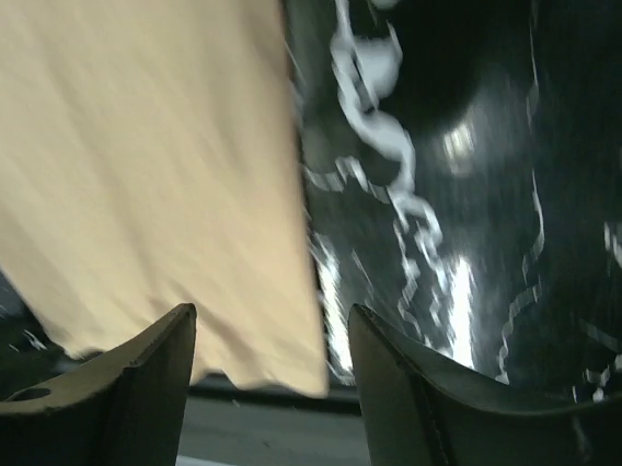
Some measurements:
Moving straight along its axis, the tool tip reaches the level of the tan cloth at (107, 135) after 3.9 in.
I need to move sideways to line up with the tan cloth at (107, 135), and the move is 3.1 in to the left.
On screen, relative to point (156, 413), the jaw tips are higher.
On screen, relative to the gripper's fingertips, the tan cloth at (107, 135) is higher.
